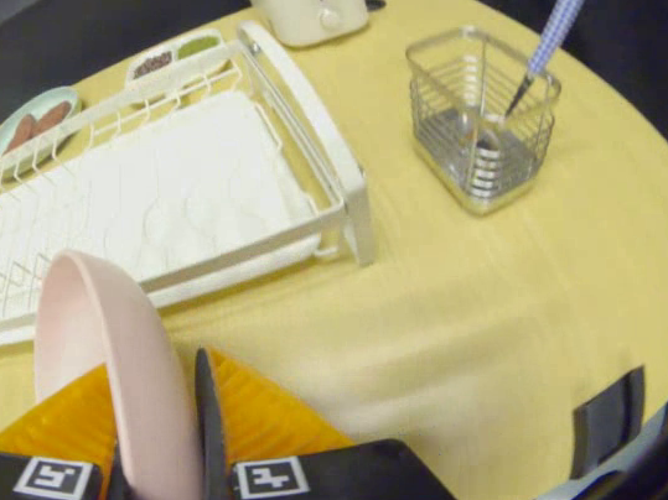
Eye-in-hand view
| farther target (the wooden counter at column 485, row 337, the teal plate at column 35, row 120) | teal plate |
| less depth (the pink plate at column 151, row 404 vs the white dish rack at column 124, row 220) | pink plate |
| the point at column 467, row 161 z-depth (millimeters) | 271 |
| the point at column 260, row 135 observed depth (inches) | 14 |
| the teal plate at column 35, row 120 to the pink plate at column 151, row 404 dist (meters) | 0.65 |
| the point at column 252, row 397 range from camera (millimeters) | 117 |
